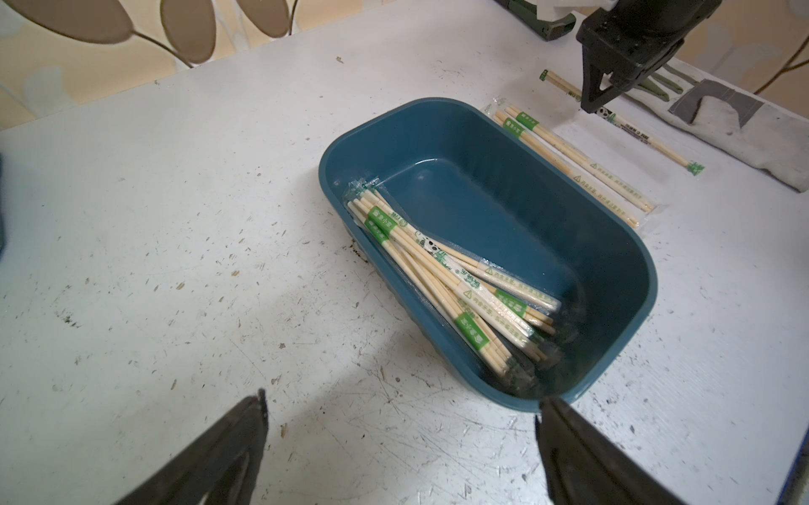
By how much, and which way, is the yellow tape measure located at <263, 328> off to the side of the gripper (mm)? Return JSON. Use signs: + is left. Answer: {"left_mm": null}
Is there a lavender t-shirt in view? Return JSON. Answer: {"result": false}
Give the horizontal offset in the image from the fingertips to the dark teal storage box located at <504, 205>. Answer in mm. Return JSON. Count left as positive. Answer: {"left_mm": -104}
